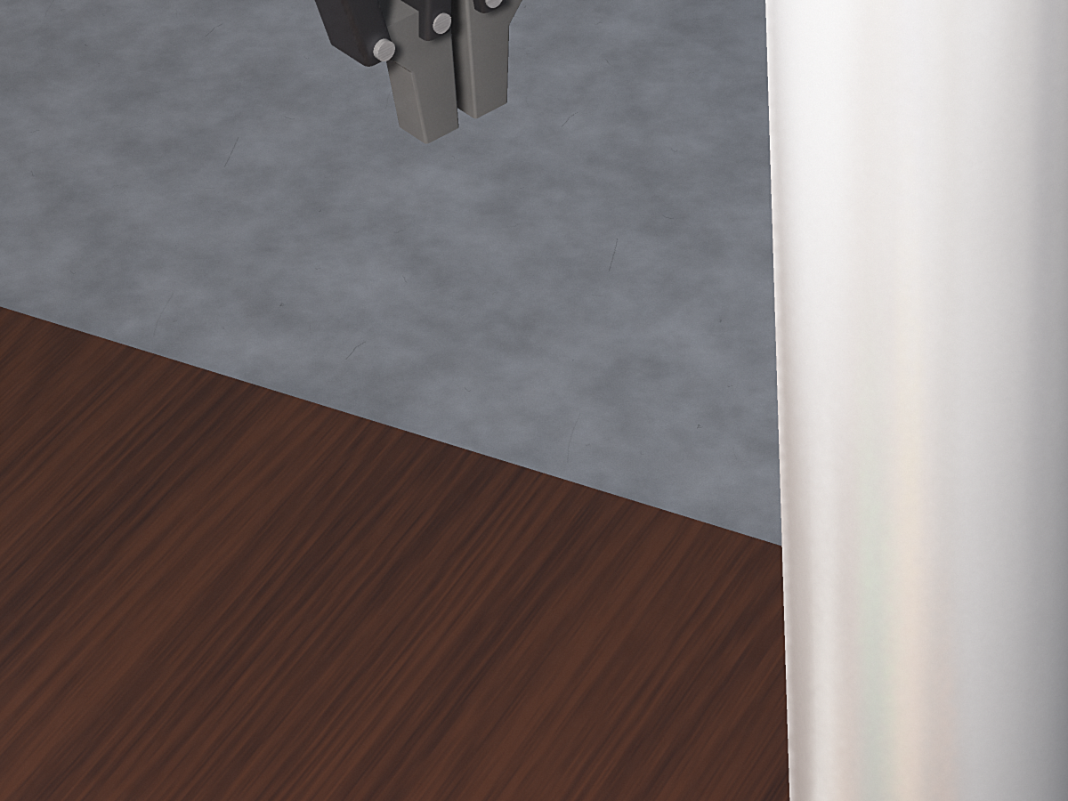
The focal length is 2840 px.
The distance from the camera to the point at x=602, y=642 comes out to eighty-eight centimetres.
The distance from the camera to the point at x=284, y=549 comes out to ninety-two centimetres.
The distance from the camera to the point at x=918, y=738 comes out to thirty-two centimetres.
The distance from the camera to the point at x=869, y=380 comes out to twenty-nine centimetres.
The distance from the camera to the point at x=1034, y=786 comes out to thirty-two centimetres.
